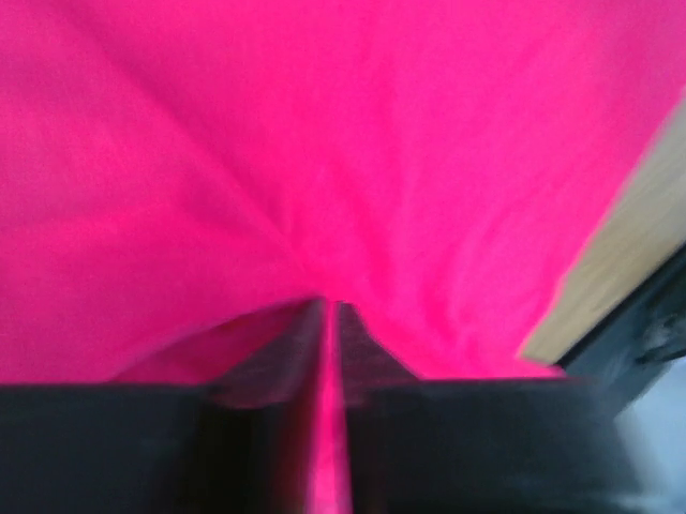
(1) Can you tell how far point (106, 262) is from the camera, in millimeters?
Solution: 138 mm
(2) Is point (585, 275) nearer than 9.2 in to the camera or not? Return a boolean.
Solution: False
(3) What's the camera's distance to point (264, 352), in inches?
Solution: 3.8 in
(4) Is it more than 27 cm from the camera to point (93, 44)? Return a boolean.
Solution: False
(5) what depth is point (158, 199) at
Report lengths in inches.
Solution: 5.6 in
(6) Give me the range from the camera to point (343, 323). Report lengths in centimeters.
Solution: 11.8 cm
